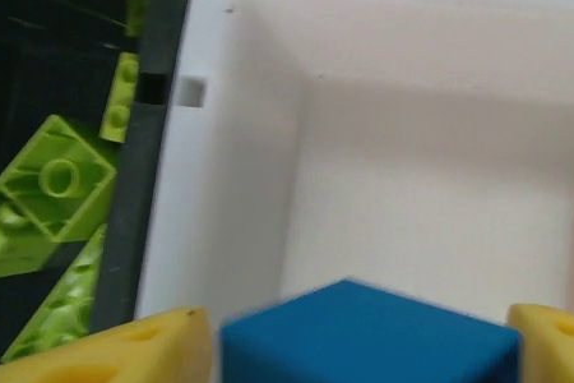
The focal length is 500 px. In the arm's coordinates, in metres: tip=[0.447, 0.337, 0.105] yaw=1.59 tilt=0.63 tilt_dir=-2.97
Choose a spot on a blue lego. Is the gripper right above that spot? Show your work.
Blue lego: pixel (352, 364)
Where the gripper would land: (356, 332)
Gap right in the image ~ 0.001 m
Gap up in the image ~ -0.002 m
Image right, in the arm's axes = (cos(yaw), sin(yaw)) = (cos(1.59), sin(1.59)) = (-0.019, 1.000)
Image up, in the arm's axes = (-sin(yaw), cos(yaw)) = (-1.000, -0.019)
Move = gap right * image right + gap up * image up = 0.001 * (-0.019, 1.000) + (-0.002) * (-1.000, -0.019) = (0.002, 0.001) m
New position = tip + move = (0.447, 0.337) + (0.002, 0.001) = (0.449, 0.338) m
Length of the move = sqrt(0.002**2 + 0.001**2) = 0.002 m
Lined up (within 0.02 m)? 0.002 < 0.02, so yes
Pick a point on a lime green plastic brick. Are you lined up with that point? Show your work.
Lime green plastic brick: pixel (61, 176)
Where the gripper would land: (356, 332)
Gap right in the image ~ -0.108 m
Gap up in the image ~ 0.036 m
Image right, in the arm's axes = (cos(yaw), sin(yaw)) = (cos(1.59), sin(1.59)) = (-0.019, 1.000)
Image up, in the arm's axes = (-sin(yaw), cos(yaw)) = (-1.000, -0.019)
Move = gap right * image right + gap up * image up = -0.108 * (-0.019, 1.000) + 0.036 * (-1.000, -0.019) = (-0.034, -0.109) m
New position = tip + move = (0.447, 0.337) + (-0.034, -0.109) = (0.413, 0.228) m
Length of the move = sqrt((-0.034)**2 + (-0.109)**2) = 0.114 m
Lined up (within 0.02 m)? 0.114 >= 0.02, so no
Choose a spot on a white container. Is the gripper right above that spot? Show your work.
White container: pixel (403, 123)
Where the gripper would land: (356, 332)
Gap right in the image ~ 0.009 m
Gap up in the image ~ 0.055 m
Image right, in the arm's axes = (cos(yaw), sin(yaw)) = (cos(1.59), sin(1.59)) = (-0.019, 1.000)
Image up, in the arm's axes = (-sin(yaw), cos(yaw)) = (-1.000, -0.019)
Move = gap right * image right + gap up * image up = 0.009 * (-0.019, 1.000) + 0.055 * (-1.000, -0.019) = (-0.055, 0.008) m
New position = tip + move = (0.447, 0.337) + (-0.055, 0.008) = (0.392, 0.345) m
Length of the move = sqrt((-0.055)**2 + 0.008**2) = 0.056 m
Lined up (within 0.02 m)? 0.056 >= 0.02, so no
